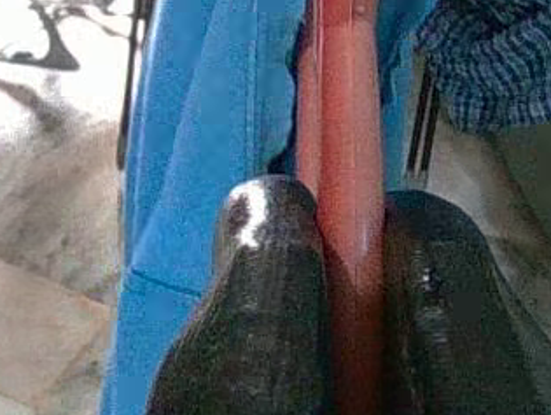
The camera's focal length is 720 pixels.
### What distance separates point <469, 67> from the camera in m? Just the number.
0.829

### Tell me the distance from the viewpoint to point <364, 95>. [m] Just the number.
0.094

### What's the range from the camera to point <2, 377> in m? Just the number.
0.957

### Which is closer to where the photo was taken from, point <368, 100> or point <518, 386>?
point <518, 386>

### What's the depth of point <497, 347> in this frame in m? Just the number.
0.063

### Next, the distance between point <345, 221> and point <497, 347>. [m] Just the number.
0.025

